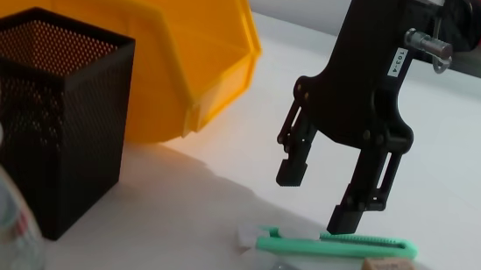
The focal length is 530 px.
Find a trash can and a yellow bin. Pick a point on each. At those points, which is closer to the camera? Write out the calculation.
Trash can: pixel (79, 142), depth: about 30.5 cm
Yellow bin: pixel (186, 11), depth: about 50.0 cm
Depths: 30.5 < 50.0
Answer: trash can
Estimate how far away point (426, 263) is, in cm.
37.4
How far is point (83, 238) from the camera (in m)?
0.324
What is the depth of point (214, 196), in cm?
38.8
